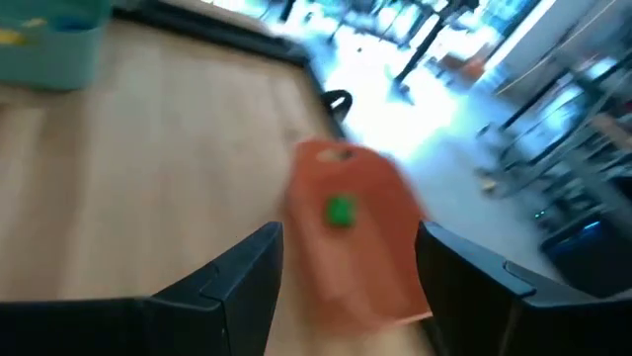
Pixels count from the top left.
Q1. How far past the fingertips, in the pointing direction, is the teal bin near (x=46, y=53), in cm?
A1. 23.0 centimetres

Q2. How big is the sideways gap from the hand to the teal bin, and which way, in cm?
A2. left: 27.4 centimetres

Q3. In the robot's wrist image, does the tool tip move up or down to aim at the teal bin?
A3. up

